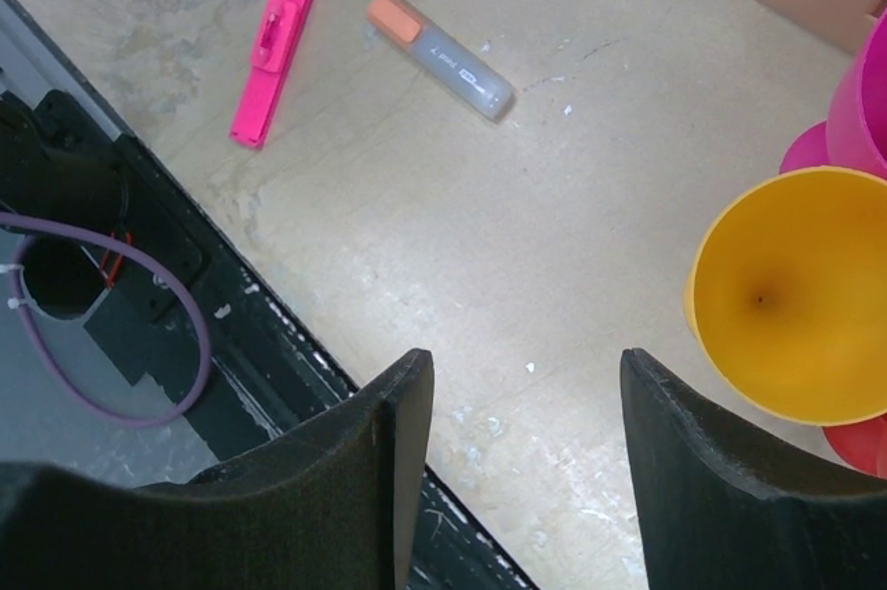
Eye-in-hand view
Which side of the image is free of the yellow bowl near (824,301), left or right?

Left

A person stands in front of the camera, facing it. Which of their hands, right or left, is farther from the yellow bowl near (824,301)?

Right

